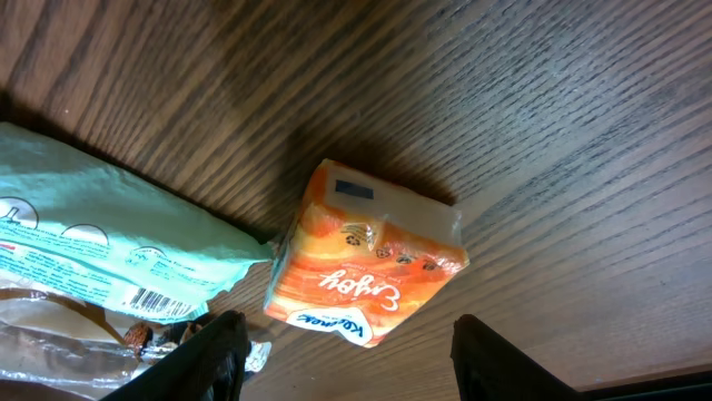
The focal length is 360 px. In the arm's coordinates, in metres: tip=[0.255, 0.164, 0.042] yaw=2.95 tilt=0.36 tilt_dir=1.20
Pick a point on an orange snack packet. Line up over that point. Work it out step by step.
Orange snack packet: pixel (372, 252)
Spot straight below the gripper: (358, 254)
Gap right in the picture ≈ 0.005 m
Gap up in the picture ≈ 0.001 m
Picture right, in the arm's axes = (cos(yaw), sin(yaw)) = (cos(2.95), sin(2.95)) = (-0.982, 0.190)
Picture up, in the arm's axes = (-sin(yaw), cos(yaw)) = (-0.190, -0.982)
Move = gap right × picture right + gap up × picture up = 0.005 × (-0.982, 0.190) + 0.001 × (-0.190, -0.982) = (-0.005, 0.000) m
Goal = tip + move = (0.255, 0.164) + (-0.005, 0.000) = (0.250, 0.164) m
Distance to move = √((-0.005)² + 0.000²) = 0.005 m
Lined up before the move (within 0.02 m)? 0.005 < 0.02, so yes
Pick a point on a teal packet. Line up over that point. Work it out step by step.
Teal packet: pixel (105, 238)
Spot straight below the gripper: (358, 254)
Gap right in the picture ≈ -0.082 m
Gap up in the picture ≈ -0.001 m
Picture right, in the arm's axes = (cos(yaw), sin(yaw)) = (cos(2.95), sin(2.95)) = (-0.982, 0.190)
Picture up, in the arm's axes = (-sin(yaw), cos(yaw)) = (-0.190, -0.982)
Move = gap right × picture right + gap up × picture up = -0.082 × (-0.982, 0.190) + (-0.001) × (-0.190, -0.982) = (0.081, -0.015) m
Goal = tip + move = (0.255, 0.164) + (0.081, -0.015) = (0.336, 0.149) m
Distance to move = √(0.081² + (-0.015)²) = 0.082 m
Lined up before the move (within 0.02 m)? 0.082 ≥ 0.02, so no
